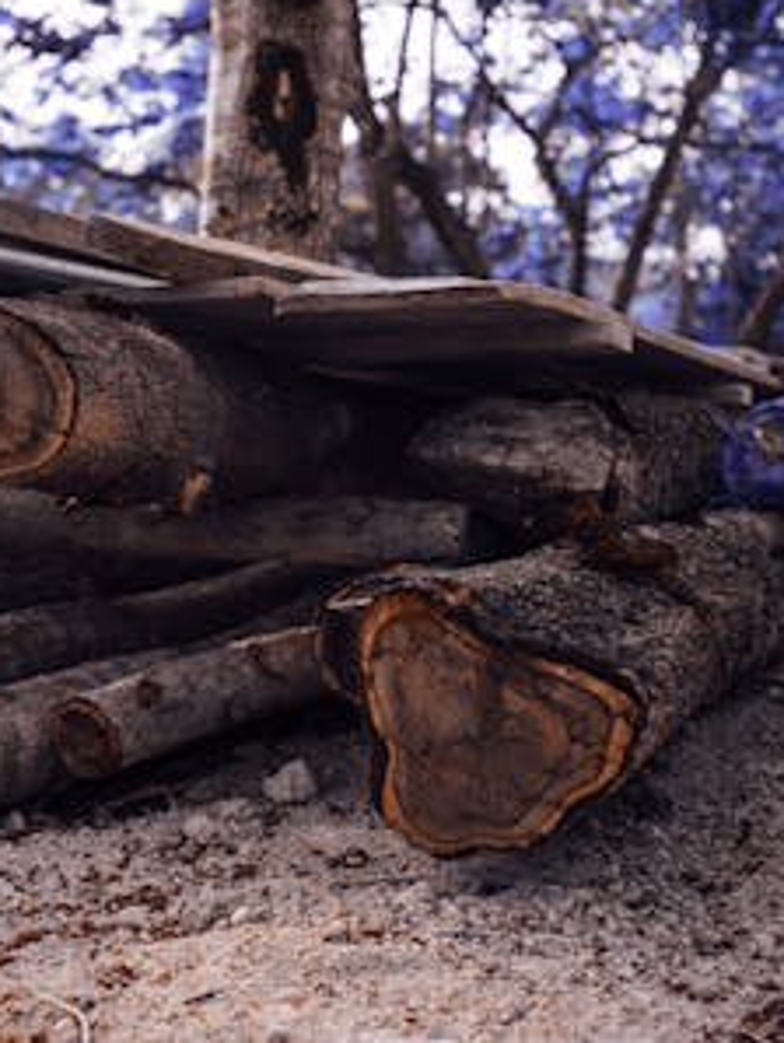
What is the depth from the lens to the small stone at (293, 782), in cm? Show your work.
Opposite edges: (262, 785), (318, 785)
Real size across the view ≈ 14.0 cm
Size in the image = 318 - 262 = 56 px
Focal length ≈ 1340 px
Distance from the camera = focal length * real size / size in the image = 1340 * 14.0 / 56 = 335.0 cm
